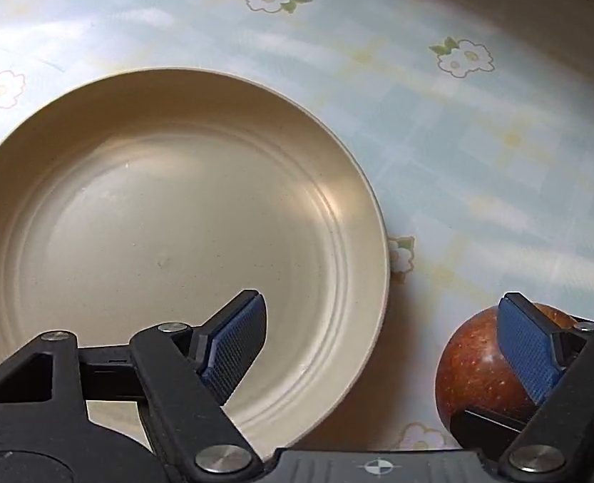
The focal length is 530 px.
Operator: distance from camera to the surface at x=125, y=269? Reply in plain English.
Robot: Somewhere near 9.0 inches.
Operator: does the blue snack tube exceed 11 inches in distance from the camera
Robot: This photo doesn't show any blue snack tube.
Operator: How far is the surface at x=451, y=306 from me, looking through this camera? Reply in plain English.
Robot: The depth is 9.5 inches.
